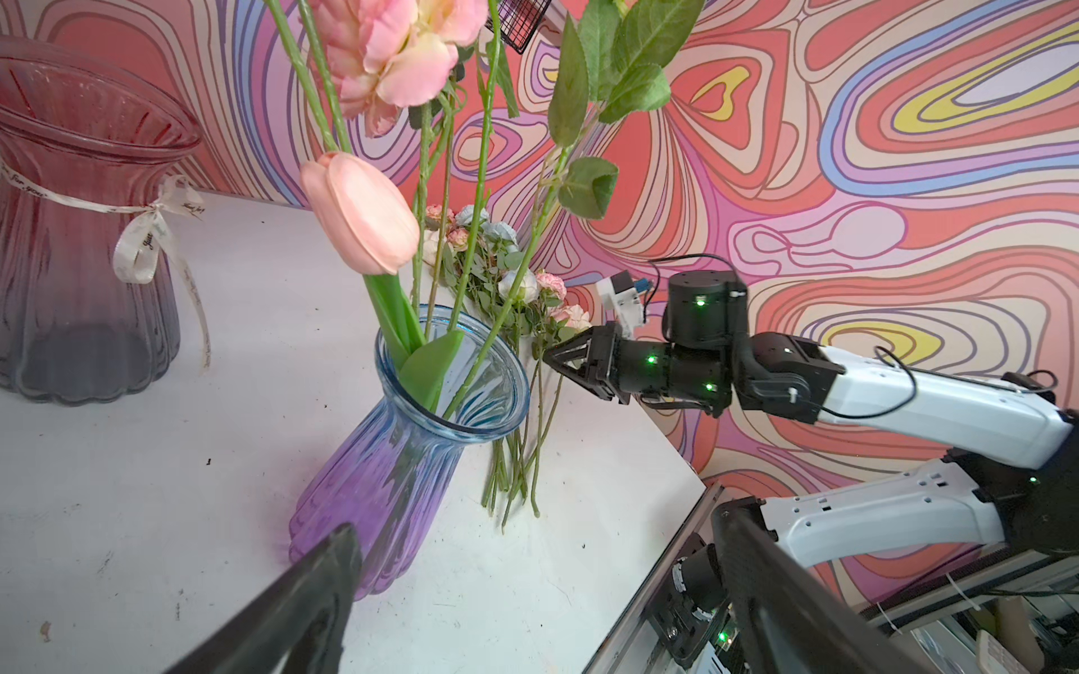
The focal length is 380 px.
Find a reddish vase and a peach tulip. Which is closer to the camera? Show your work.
Reddish vase: pixel (110, 110), depth ~ 24.6 cm
Peach tulip: pixel (365, 216), depth ~ 14.1 cm
Depths: 14.1 < 24.6
Closer: peach tulip
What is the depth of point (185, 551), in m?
0.269
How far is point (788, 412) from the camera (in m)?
0.348
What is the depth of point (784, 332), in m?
0.697
